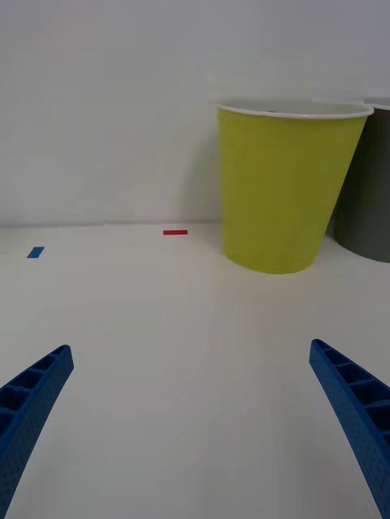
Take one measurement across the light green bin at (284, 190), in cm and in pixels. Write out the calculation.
True span ≈ 28.5 cm
Edges: (288, 273), (295, 102)
Span in pixels = √((295 - 288)² + (273 - 102)²) = 171 px
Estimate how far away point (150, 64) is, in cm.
48.9
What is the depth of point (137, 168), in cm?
57.6
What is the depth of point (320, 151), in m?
0.376
